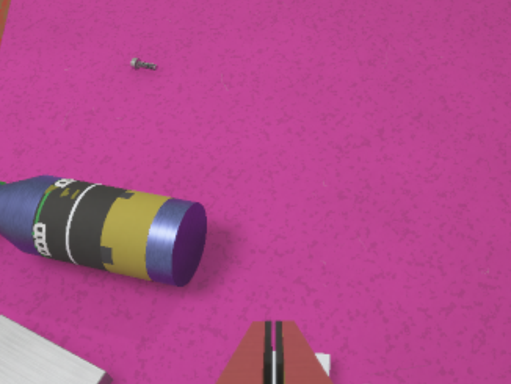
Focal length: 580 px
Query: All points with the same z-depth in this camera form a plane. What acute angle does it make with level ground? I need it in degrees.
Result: 38 deg
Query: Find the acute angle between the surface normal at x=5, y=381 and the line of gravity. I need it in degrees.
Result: 0 deg
